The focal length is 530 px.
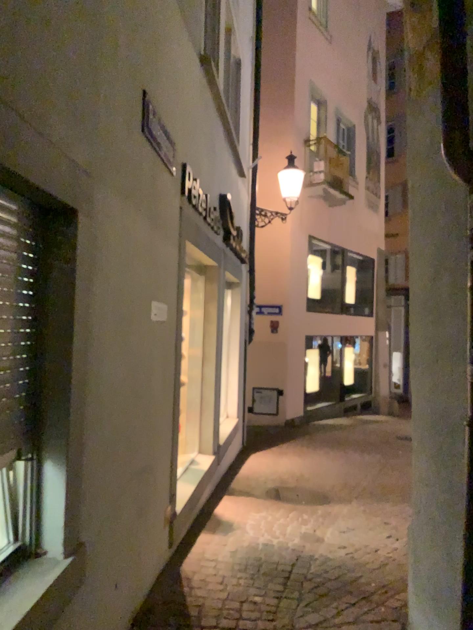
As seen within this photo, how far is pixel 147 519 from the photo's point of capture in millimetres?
2836

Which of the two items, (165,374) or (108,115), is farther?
(165,374)

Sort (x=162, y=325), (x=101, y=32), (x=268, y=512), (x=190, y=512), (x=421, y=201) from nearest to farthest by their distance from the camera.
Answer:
(x=101, y=32)
(x=421, y=201)
(x=162, y=325)
(x=190, y=512)
(x=268, y=512)

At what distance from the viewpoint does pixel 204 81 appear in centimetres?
428

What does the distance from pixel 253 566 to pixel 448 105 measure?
289cm

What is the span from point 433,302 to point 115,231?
1415 millimetres

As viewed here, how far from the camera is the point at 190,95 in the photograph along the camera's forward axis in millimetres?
3832

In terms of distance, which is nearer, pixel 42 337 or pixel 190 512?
pixel 42 337

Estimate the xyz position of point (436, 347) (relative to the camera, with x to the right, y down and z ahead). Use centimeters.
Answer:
(88, 17, 232)

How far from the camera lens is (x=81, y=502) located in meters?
1.87

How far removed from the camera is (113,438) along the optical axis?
2297mm

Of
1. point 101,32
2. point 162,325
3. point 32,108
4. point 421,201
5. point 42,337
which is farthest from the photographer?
point 162,325

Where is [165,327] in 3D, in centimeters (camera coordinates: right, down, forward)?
(-43, 12, 319)

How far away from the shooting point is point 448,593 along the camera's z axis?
82.4 inches

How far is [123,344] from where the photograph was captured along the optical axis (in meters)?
2.40

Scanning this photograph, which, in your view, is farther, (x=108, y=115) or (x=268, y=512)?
(x=268, y=512)

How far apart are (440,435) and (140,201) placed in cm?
175

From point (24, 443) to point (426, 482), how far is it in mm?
1634

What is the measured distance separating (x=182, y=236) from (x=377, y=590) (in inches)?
102

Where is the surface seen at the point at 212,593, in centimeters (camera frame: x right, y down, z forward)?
(-13, 163, 301)

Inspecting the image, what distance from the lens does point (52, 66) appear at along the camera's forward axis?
1.54 metres

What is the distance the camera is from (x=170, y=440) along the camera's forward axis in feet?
11.3

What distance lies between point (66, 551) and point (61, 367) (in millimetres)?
604
